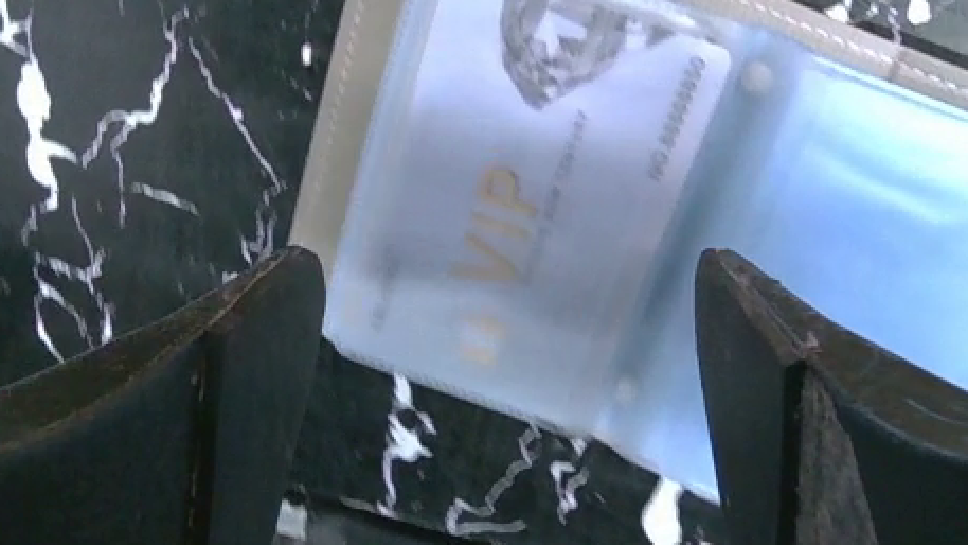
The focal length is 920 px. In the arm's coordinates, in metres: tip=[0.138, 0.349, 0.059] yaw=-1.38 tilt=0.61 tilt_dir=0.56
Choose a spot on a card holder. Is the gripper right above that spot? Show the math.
Card holder: at (596, 115)
Spot straight below the gripper: (550, 199)
Error right in the picture ≈ 0.009 m
Error up in the picture ≈ 0.019 m
Picture right, in the arm's axes = (cos(yaw), sin(yaw)) = (cos(-1.38), sin(-1.38)) = (0.190, -0.982)
Picture up, in the arm's axes = (-sin(yaw), cos(yaw)) = (0.982, 0.190)
Move = error right · picture right + error up · picture up = 0.009 · (0.190, -0.982) + 0.019 · (0.982, 0.190) = (0.020, -0.005) m
New position = tip + move = (0.138, 0.349) + (0.020, -0.005) = (0.158, 0.344) m
Distance to move = √(0.020² + (-0.005)²) = 0.021 m
Lined up (within 0.02 m)? 0.021 ≥ 0.02, so no
